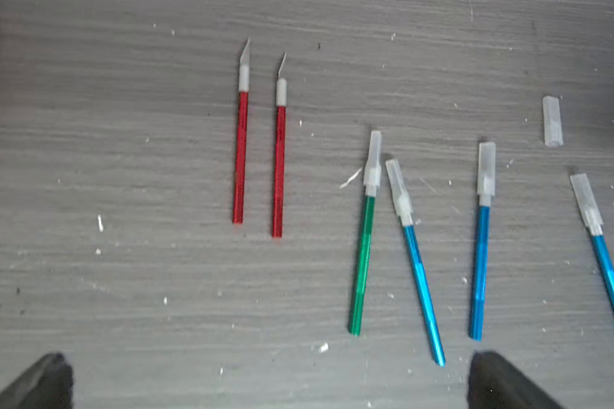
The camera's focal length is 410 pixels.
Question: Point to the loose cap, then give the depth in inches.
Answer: x=552, y=121, 14.0 inches

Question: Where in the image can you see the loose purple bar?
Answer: No loose purple bar in view, so I can't say.

